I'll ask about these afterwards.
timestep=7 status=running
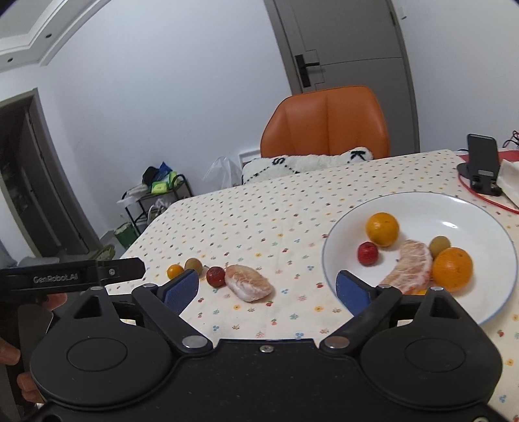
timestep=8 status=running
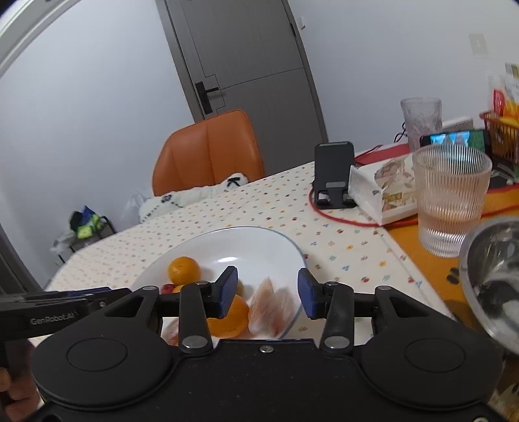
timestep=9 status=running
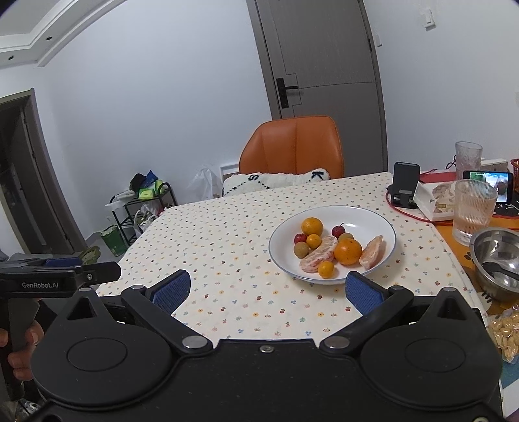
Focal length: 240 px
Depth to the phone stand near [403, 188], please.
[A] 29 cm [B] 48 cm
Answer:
B
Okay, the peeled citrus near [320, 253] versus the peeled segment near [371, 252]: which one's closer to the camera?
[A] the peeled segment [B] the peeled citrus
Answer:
A
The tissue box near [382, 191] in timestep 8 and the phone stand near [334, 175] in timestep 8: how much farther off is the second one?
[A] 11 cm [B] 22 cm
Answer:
A
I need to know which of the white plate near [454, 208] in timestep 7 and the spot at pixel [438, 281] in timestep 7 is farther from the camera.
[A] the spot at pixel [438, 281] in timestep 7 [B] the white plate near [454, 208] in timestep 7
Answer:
B
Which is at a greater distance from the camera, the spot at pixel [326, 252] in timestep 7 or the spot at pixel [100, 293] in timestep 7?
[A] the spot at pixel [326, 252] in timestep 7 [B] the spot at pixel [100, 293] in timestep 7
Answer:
A
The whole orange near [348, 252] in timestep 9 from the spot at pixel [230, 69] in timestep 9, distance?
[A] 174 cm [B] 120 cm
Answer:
A
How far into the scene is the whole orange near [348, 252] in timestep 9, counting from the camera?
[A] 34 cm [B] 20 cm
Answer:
A
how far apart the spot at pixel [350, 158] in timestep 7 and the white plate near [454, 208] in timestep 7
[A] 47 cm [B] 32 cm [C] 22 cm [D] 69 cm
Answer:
A
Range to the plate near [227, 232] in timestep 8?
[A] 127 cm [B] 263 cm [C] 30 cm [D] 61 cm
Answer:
C
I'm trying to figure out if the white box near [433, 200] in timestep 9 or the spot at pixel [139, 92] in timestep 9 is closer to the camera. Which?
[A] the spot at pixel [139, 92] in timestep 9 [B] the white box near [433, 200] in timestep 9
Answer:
B
